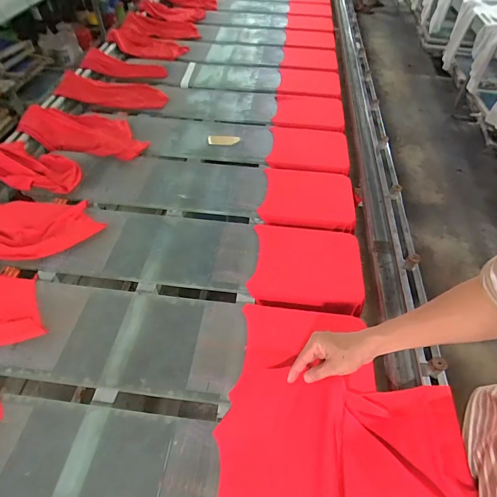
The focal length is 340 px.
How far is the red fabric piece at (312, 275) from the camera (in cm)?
78.5
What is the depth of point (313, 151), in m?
1.056
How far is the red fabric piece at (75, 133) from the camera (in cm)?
106.0
